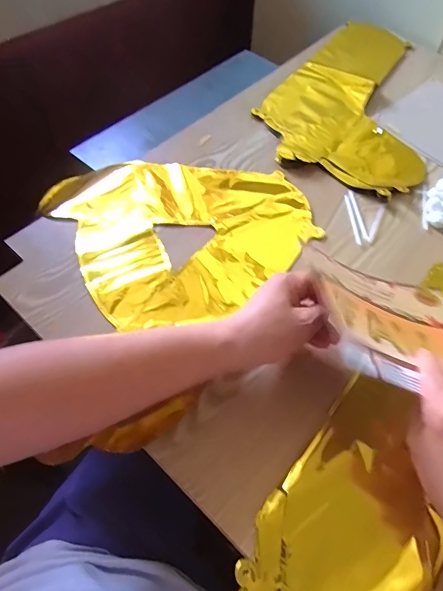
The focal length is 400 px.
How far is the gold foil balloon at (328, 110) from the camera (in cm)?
62.0
